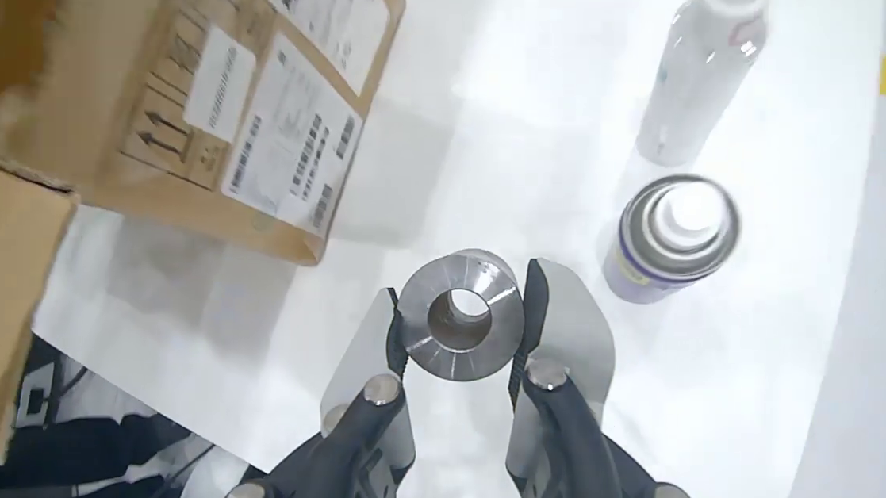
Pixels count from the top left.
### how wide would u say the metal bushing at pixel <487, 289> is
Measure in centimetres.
3.6 centimetres

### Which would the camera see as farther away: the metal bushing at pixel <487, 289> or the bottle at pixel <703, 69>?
The bottle

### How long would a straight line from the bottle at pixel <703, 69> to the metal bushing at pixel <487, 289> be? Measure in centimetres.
14.0 centimetres

